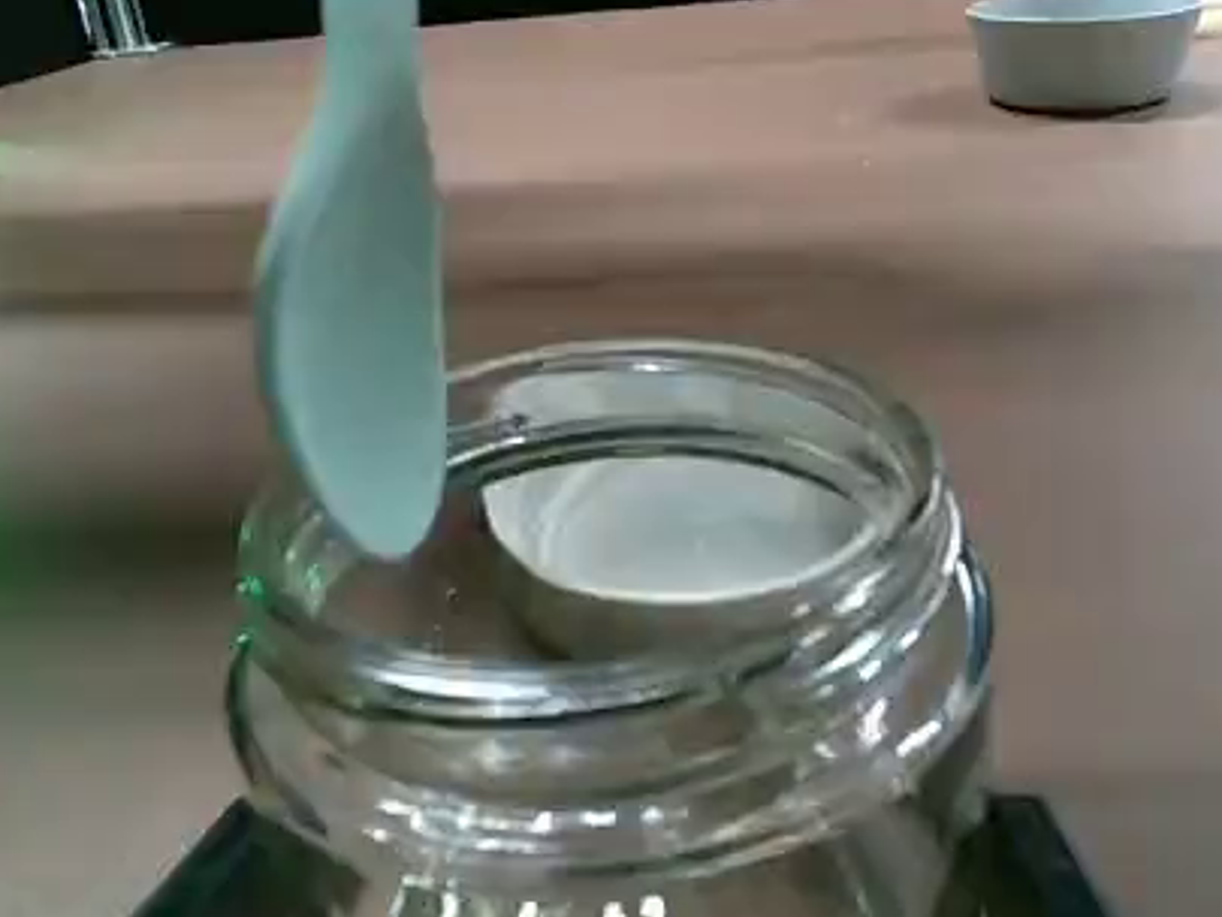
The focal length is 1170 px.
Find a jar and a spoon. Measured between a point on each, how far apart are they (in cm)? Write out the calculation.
Jar: at (623, 758), depth ≈ 10.7 cm
Spoon: at (345, 266), depth ≈ 12.1 cm
Difference in the image plane ≈ 5.6 cm
Depth difference = 12.1 - 10.7 = 1.4 cm
Total distance = sqrt(difference in the image plane^2 + depth difference^2) = sqrt(5.6^2 + 1.4^2) = 5.8 cm
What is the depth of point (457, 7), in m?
1.16
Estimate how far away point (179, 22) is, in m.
1.18
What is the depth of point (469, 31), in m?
1.12
